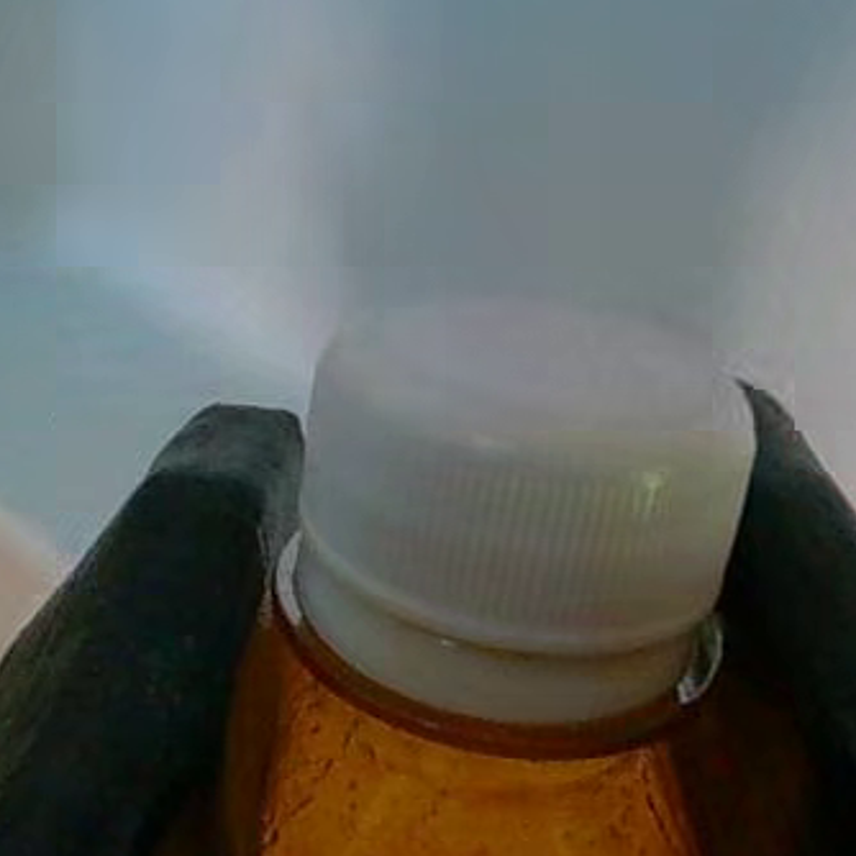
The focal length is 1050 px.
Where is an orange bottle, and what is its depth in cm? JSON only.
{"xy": [495, 631], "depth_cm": 6.2}
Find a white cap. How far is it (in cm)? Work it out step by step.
Location: (529, 467)
Edge pixels: (306, 479), (729, 547)
Span in pixels = sqrt((729 - 306)**2 + (547 - 479)**2) = 428 px
Physical span ~ 2.7 cm
Distance = focal length * physical span / span in pixels = 1050 * 2.7 / 428 = 6.6 cm
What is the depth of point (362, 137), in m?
0.173
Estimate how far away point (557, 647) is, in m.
0.062
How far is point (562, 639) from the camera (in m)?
0.062
